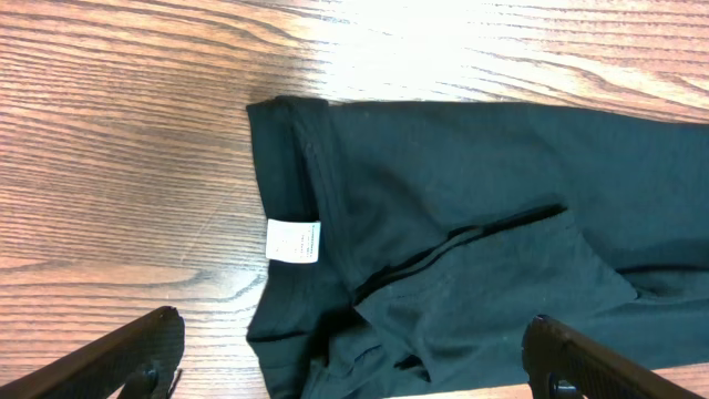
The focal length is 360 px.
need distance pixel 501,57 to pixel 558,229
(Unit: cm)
12.7 centimetres

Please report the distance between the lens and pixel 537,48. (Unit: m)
0.216 metres

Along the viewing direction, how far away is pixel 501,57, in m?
0.215 metres

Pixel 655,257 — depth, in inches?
10.8 inches

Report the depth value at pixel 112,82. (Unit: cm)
19.5 centimetres

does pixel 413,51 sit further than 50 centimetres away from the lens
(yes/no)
no

